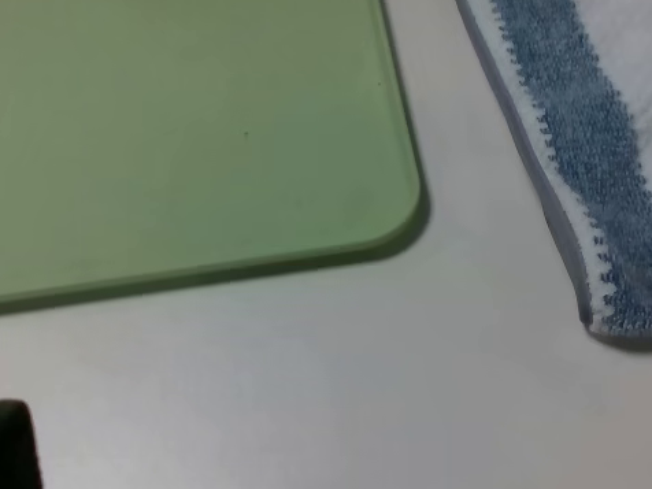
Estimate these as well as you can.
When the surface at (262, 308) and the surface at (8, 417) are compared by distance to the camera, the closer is the surface at (8, 417).
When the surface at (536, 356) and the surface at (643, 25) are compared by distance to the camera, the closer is the surface at (536, 356).
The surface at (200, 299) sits 15.9 in from the camera.
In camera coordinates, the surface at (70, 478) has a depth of 14.2 in.
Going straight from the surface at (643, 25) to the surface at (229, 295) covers 10.7 in.
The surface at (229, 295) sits 15.9 in from the camera.
